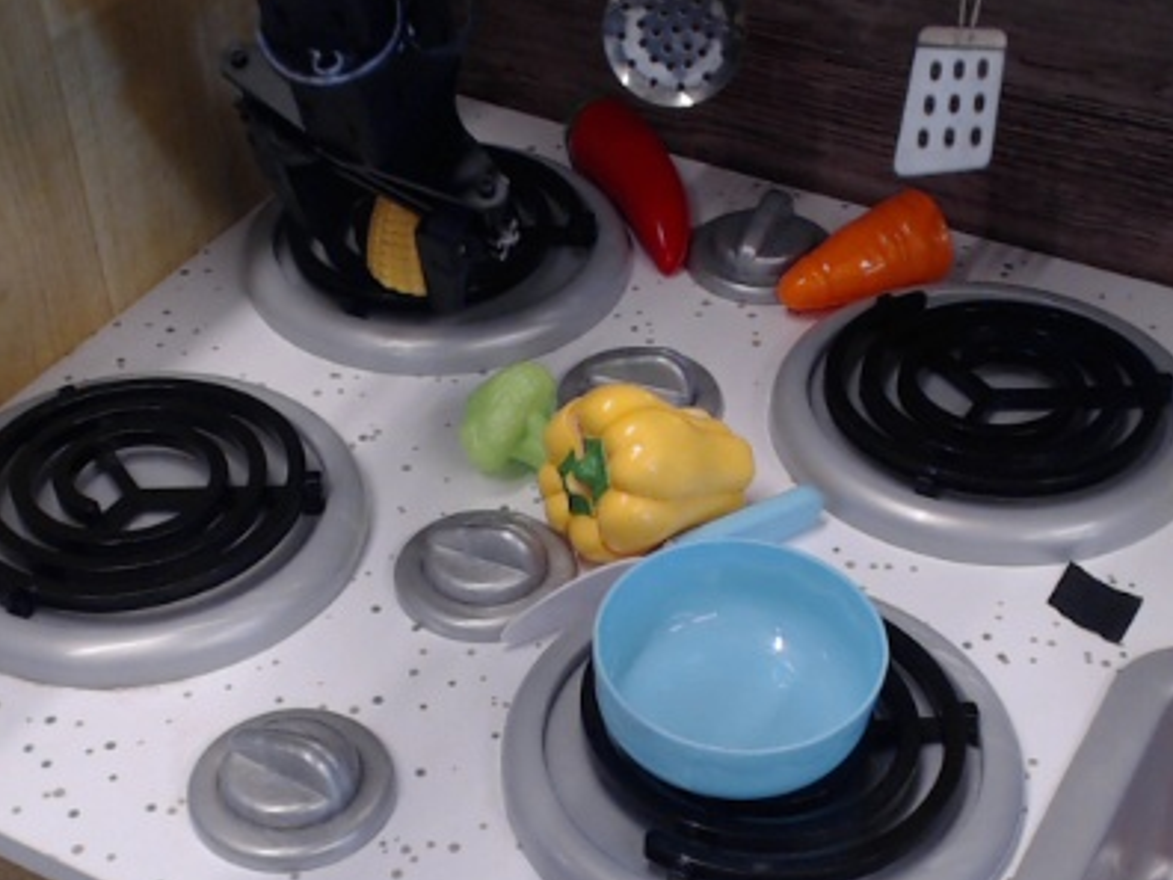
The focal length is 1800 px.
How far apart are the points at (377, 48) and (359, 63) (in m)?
0.007
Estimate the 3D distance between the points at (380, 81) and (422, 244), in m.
0.06
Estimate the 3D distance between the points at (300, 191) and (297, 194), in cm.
0.2
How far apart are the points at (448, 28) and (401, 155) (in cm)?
3.9
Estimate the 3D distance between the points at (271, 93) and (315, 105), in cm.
3.4
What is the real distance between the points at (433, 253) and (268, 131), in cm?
6.5
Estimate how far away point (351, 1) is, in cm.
47.1
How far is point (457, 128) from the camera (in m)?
0.54
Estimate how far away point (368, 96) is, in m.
0.51
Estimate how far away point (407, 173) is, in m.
0.53
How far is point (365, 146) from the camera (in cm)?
52.4
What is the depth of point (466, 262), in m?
0.56
